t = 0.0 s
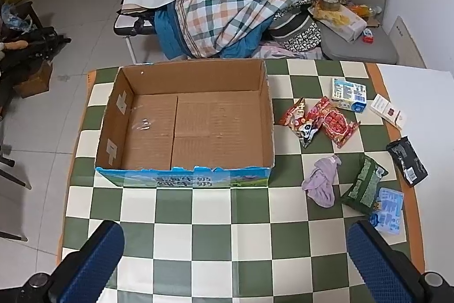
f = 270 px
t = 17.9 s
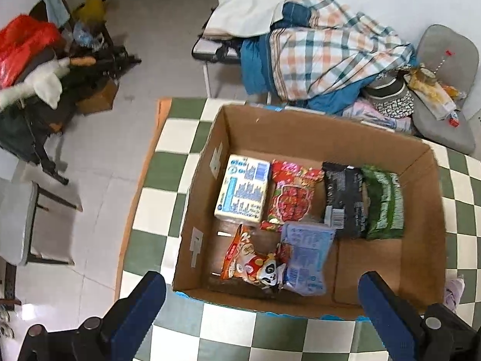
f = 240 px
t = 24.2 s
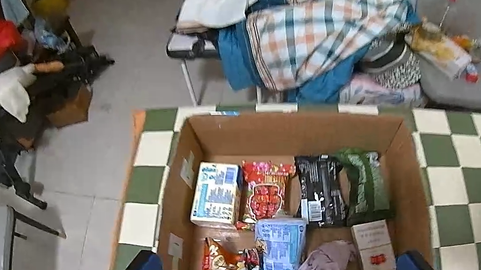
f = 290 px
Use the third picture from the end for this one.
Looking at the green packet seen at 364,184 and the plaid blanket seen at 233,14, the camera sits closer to the green packet.
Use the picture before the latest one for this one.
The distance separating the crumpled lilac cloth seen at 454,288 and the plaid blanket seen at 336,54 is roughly eight hundred nineteen millimetres.
